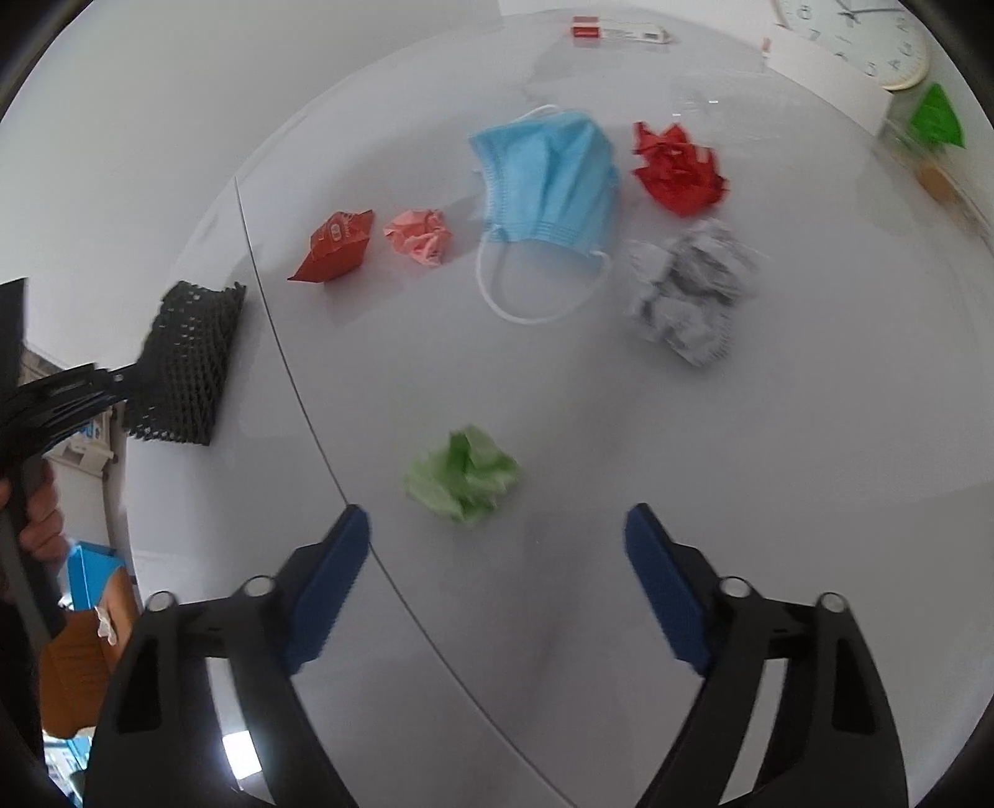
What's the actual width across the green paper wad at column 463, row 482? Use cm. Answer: roughly 3.6 cm
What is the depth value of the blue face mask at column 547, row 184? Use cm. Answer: roughly 18.4 cm
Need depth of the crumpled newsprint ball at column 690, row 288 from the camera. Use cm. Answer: roughly 14.3 cm
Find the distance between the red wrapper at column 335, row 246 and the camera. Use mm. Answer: roughly 208 mm
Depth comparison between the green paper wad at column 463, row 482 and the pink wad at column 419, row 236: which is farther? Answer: the pink wad
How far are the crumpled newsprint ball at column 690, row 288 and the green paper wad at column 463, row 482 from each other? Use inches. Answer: roughly 4.9 in
